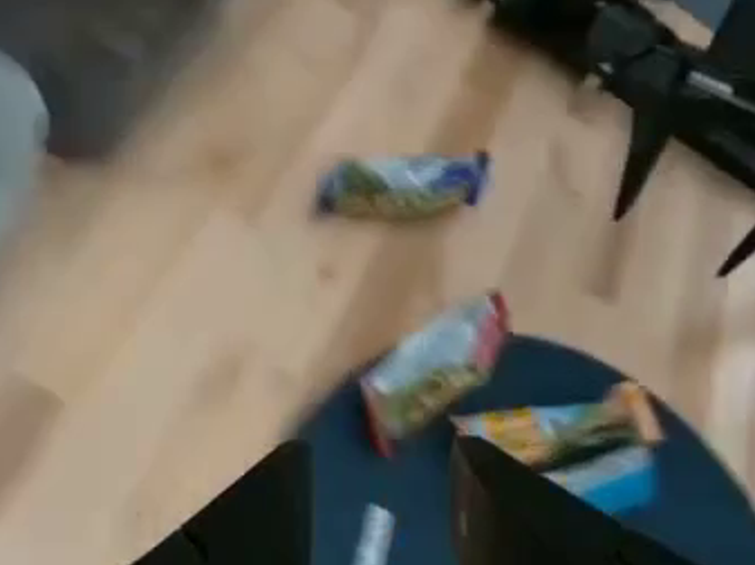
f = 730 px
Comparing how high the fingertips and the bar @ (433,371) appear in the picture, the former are lower.
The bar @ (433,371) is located 29.5cm from the end effector's fingertips.
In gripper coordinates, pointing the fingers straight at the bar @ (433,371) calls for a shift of 5.1cm to the right and 9.3cm down.
